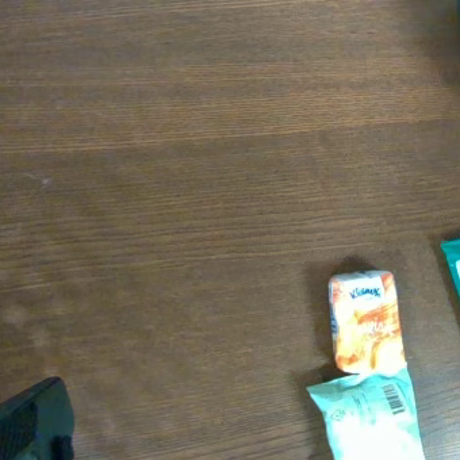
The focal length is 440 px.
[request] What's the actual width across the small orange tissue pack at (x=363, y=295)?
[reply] About 5.3 cm across.
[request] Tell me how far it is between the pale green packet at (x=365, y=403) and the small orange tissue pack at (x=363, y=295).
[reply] They're about 8.2 cm apart.
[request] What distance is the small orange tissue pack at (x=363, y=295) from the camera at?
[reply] Close to 34.7 cm.
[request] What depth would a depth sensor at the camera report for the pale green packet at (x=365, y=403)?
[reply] Its depth is about 33.5 cm.
